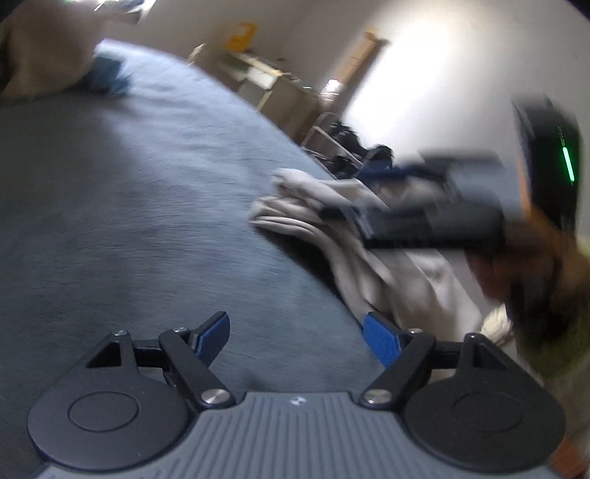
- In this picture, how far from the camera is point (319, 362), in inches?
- 8.3 inches
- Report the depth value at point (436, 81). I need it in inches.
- 50.7 inches
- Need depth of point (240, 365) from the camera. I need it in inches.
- 6.7 inches
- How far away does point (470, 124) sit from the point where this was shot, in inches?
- 47.7 inches
